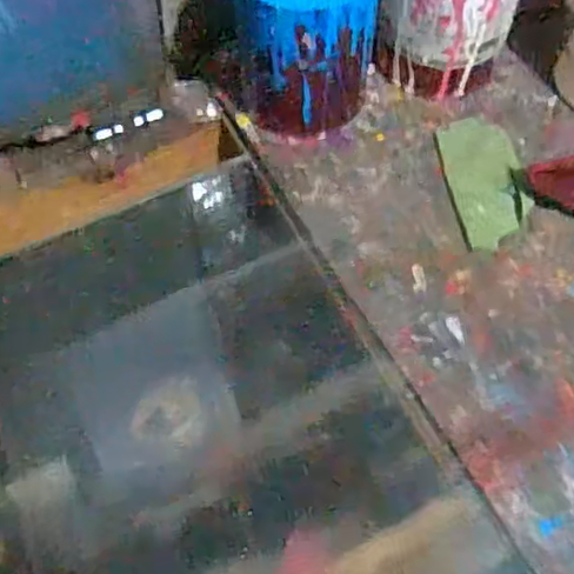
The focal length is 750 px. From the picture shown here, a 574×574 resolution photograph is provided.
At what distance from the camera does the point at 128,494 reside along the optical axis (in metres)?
0.467

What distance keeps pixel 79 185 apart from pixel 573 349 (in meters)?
0.415

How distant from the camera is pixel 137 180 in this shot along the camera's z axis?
0.665 metres

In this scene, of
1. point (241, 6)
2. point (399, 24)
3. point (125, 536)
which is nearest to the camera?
point (125, 536)

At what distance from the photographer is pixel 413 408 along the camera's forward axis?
513 mm

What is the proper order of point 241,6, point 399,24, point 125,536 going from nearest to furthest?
point 125,536 → point 241,6 → point 399,24

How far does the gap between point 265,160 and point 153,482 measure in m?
0.270

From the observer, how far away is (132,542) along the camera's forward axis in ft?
1.481

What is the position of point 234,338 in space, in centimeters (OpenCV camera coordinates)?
(-3.7, 3.6, 53.5)

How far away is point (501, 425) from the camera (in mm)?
505

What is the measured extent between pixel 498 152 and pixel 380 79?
0.399 ft

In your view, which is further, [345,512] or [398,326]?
[398,326]

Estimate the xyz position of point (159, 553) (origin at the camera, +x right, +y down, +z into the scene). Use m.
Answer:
(-0.077, 0.159, 0.454)

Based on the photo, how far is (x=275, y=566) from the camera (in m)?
0.450

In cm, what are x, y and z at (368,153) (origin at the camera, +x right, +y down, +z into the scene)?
(6.7, -11.0, 61.9)

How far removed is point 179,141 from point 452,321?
29.2cm

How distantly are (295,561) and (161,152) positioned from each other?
1.214ft

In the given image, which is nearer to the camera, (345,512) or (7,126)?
(345,512)

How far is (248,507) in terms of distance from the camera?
47.5 centimetres

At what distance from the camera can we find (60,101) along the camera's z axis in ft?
1.826

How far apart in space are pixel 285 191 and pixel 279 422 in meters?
0.190

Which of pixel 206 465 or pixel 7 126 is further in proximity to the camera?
pixel 7 126

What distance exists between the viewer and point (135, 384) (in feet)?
1.673
